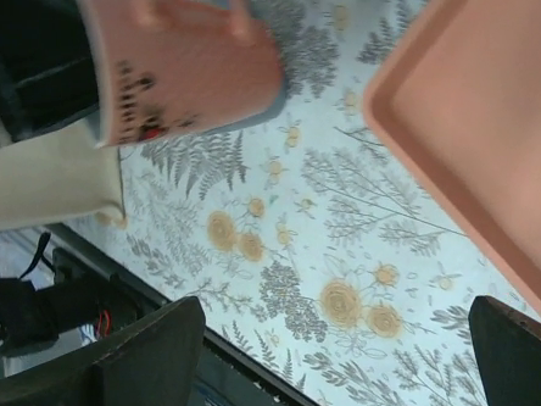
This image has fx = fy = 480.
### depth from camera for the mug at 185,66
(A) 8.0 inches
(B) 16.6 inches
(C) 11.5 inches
A

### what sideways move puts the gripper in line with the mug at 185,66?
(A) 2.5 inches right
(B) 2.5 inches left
B

